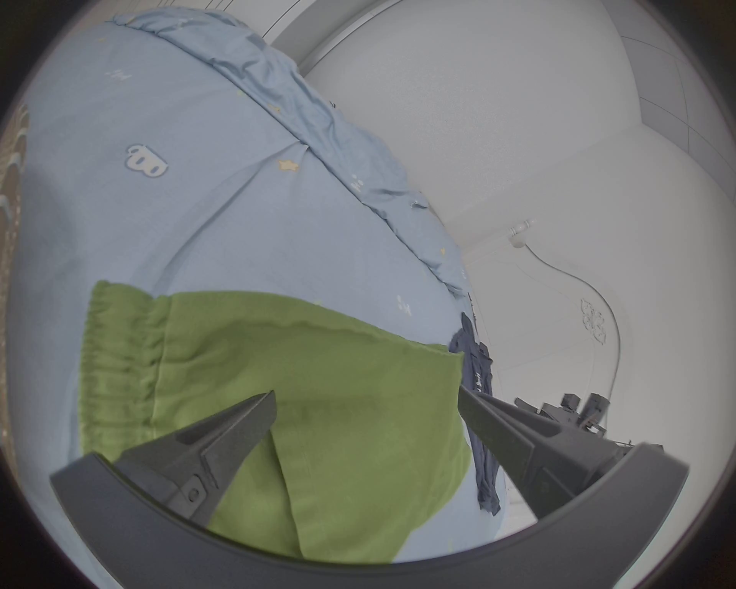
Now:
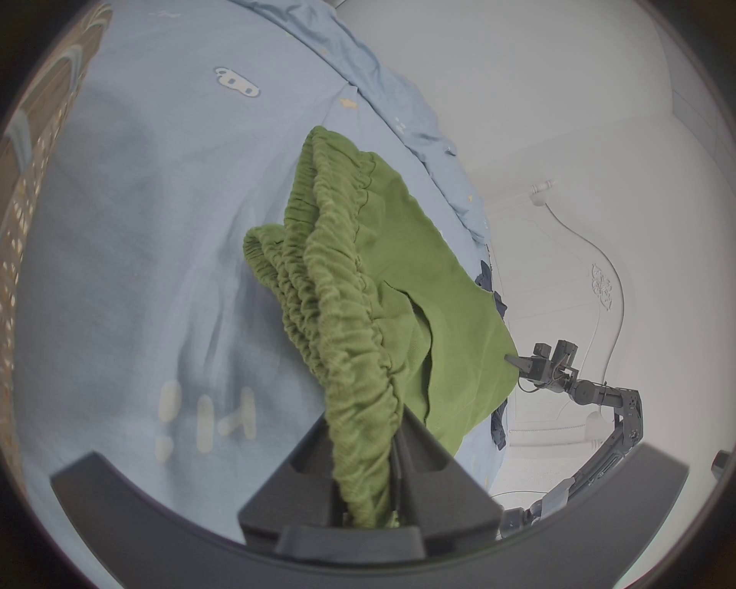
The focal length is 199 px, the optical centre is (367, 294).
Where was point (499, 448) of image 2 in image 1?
[493, 513]
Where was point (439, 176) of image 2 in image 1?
[404, 232]
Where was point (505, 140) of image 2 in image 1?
[479, 186]
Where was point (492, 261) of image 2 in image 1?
[475, 310]
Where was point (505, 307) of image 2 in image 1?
[490, 361]
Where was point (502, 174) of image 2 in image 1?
[479, 220]
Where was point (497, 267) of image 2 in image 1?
[481, 315]
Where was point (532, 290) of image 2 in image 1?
[519, 336]
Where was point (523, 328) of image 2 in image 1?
[513, 377]
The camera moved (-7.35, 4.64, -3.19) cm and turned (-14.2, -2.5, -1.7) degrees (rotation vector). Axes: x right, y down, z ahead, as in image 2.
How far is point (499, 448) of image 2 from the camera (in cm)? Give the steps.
Match in image 1: (493, 513)
Lens distortion: too large to triangulate
Depth: about 48.4 cm
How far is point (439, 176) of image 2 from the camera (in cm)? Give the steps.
Match in image 1: (404, 232)
Lens distortion: too large to triangulate
Depth: about 48.1 cm
